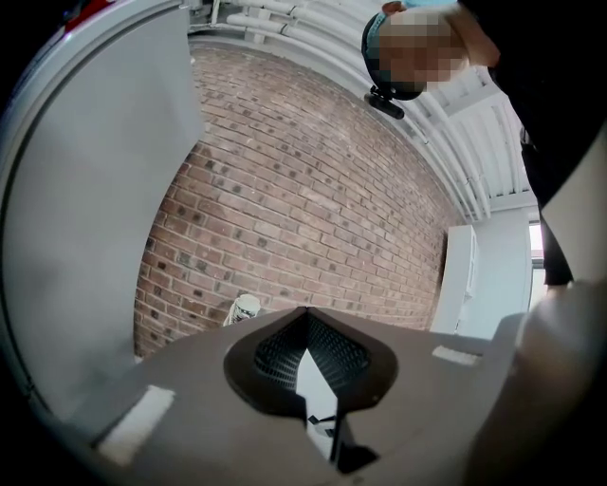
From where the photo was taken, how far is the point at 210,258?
49.8 centimetres

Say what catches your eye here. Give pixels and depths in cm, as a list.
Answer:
- brick wall (313, 189): 65.8 cm

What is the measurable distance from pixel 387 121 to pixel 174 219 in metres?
1.63

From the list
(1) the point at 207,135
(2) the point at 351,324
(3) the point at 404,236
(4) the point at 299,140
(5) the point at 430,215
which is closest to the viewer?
(2) the point at 351,324

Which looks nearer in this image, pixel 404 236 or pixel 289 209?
pixel 289 209

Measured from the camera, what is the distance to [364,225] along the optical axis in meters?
0.76

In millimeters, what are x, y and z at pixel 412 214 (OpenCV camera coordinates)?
(817, -205, 945)

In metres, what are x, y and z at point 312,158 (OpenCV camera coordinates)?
(0.037, -0.409, 0.662)

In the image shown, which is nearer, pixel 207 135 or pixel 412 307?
pixel 207 135

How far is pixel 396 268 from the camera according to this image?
856mm

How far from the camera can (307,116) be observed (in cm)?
66.2

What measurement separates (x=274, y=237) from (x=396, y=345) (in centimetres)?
56.6

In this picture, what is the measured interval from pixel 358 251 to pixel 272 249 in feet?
1.45

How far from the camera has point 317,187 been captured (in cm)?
66.5

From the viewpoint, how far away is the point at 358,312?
2.402 feet

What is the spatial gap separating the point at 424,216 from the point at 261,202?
128.6 centimetres

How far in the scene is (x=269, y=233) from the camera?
58.3 cm

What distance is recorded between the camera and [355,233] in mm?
734
